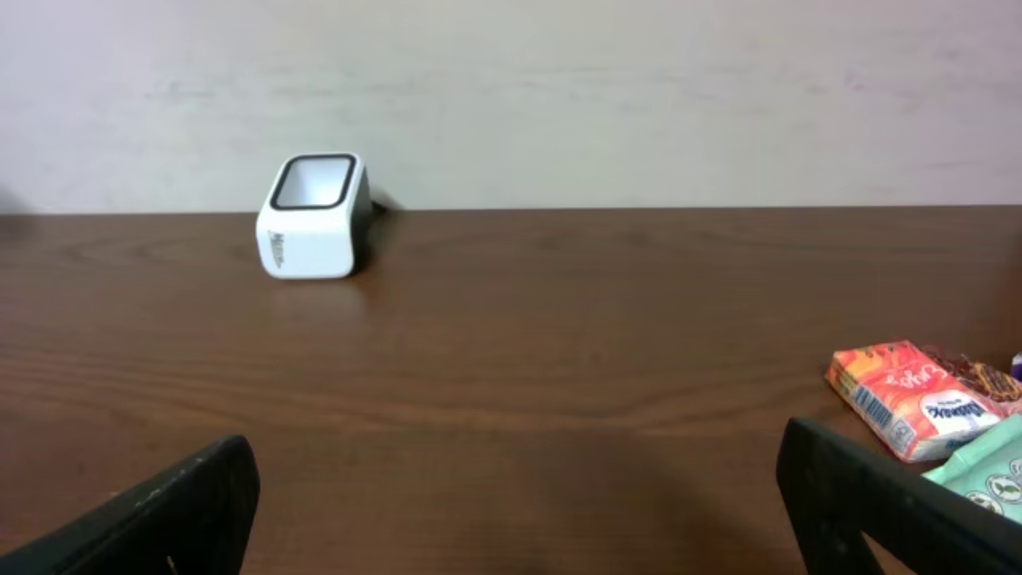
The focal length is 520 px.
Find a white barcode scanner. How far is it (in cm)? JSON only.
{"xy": [313, 221], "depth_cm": 46.5}
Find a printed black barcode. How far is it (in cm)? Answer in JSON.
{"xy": [867, 401], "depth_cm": 30.9}
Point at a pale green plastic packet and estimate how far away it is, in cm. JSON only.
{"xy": [981, 471], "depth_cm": 25.6}
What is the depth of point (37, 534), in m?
0.272
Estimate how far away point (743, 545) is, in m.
0.252
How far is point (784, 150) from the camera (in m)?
0.542
